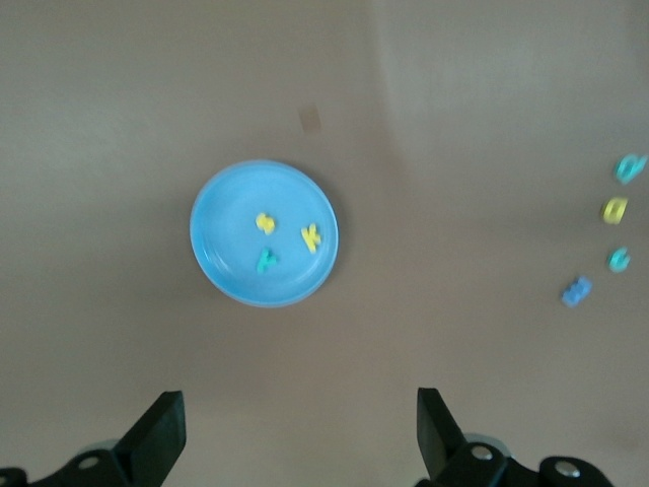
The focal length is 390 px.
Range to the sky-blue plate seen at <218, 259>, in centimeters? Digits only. 55.0
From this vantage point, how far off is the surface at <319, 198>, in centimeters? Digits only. 51.7
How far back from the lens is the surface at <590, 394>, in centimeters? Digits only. 60.5
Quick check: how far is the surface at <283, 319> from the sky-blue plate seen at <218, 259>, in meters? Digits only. 0.129
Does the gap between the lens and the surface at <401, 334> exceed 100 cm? Nope.
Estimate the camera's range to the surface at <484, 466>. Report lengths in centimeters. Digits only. 9.8
